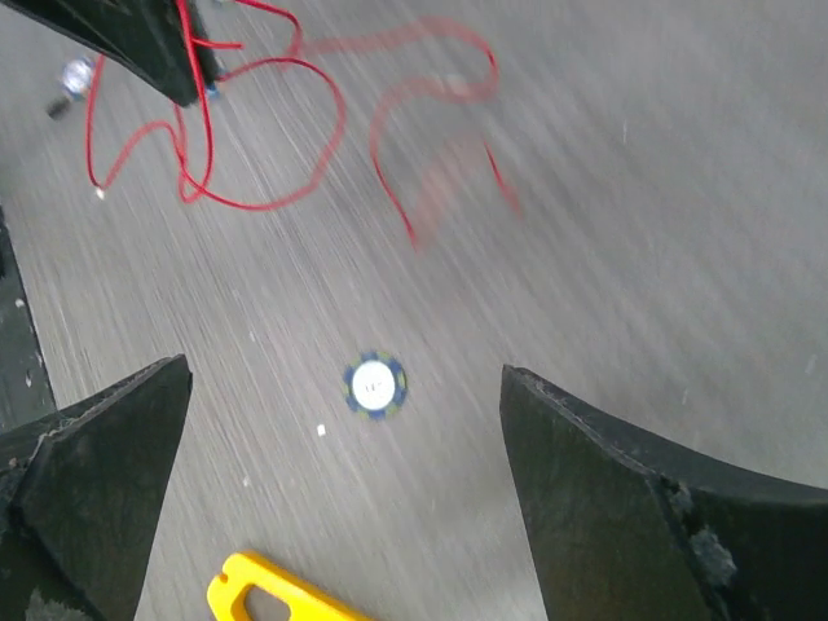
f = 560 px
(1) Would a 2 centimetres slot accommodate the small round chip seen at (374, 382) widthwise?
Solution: Nope
